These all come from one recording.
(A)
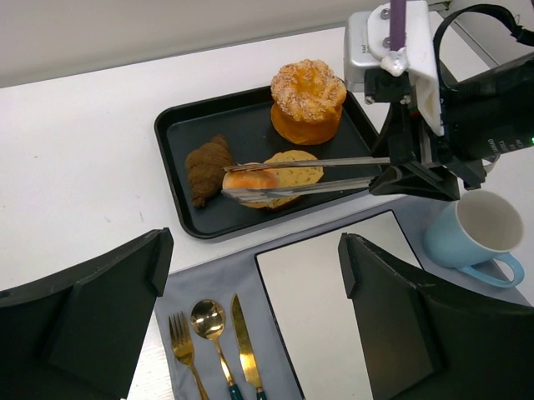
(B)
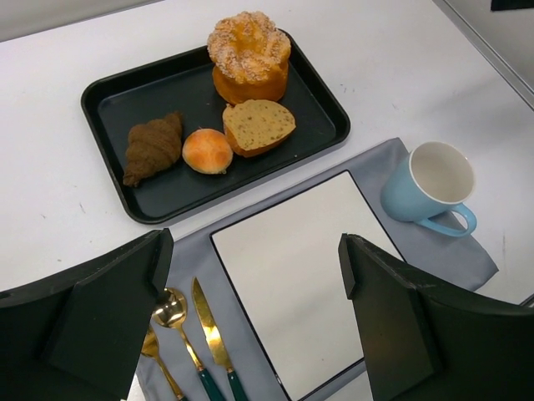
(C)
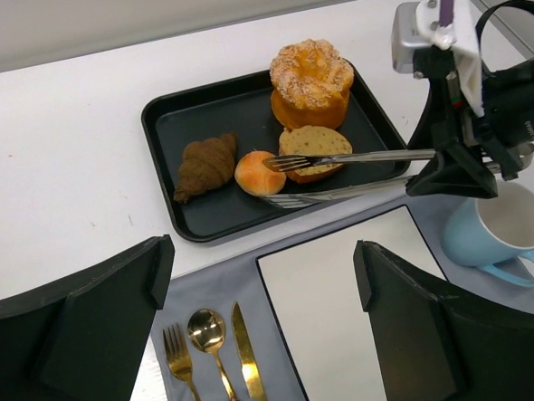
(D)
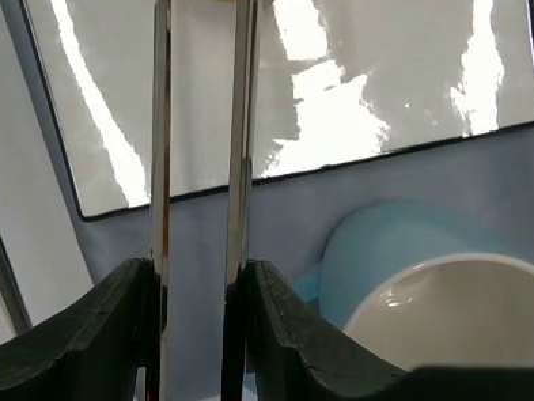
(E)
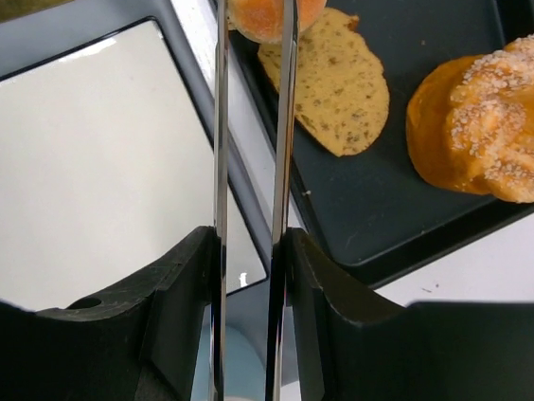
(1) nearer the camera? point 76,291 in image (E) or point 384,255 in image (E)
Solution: point 76,291 in image (E)
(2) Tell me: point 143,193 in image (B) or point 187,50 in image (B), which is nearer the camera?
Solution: point 143,193 in image (B)
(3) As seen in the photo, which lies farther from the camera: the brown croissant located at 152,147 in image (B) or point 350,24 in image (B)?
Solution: point 350,24 in image (B)
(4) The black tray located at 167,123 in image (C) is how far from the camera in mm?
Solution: 527 millimetres
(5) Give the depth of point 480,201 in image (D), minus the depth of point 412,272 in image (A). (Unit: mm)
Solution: 169 millimetres
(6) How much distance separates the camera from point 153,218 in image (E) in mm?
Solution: 284 millimetres
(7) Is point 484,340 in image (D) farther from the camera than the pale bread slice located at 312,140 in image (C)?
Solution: no
